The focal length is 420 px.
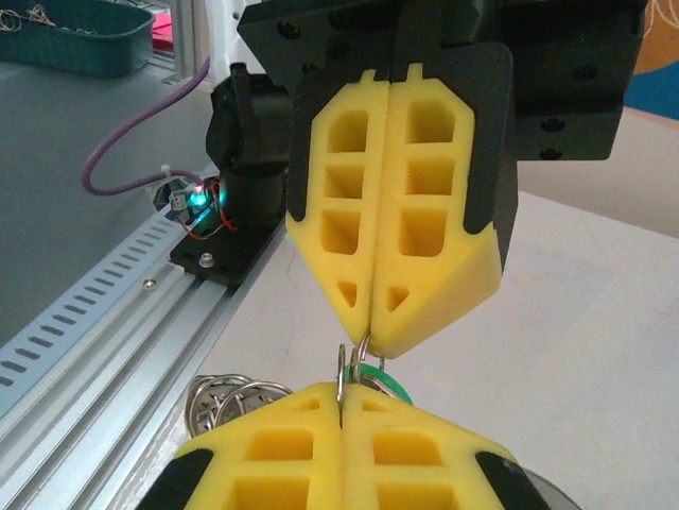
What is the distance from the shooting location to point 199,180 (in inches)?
18.29

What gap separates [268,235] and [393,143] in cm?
32.9

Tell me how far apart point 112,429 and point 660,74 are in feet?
2.275

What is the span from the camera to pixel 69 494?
23.0 cm

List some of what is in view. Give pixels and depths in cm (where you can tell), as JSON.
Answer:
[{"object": "keys", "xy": [379, 379]}, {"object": "aluminium rail", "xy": [107, 320], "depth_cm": 31.6}, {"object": "teal tray", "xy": [90, 51], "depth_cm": 57.0}]

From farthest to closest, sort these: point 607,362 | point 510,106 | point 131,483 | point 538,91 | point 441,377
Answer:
point 607,362
point 441,377
point 131,483
point 538,91
point 510,106

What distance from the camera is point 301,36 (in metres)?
0.113

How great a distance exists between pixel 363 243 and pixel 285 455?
0.150ft

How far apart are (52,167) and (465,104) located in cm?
49.2

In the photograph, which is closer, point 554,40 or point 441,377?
point 554,40

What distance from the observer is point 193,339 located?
320mm

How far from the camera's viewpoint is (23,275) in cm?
33.5

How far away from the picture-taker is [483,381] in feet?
1.101

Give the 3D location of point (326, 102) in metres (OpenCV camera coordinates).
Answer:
(-0.003, -0.037, 0.101)

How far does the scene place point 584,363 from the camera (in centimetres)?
36.9

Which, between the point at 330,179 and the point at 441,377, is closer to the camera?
the point at 330,179

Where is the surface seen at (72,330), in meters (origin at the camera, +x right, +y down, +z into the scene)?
(-0.195, 0.056, 0.304)

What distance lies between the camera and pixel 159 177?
44.7cm
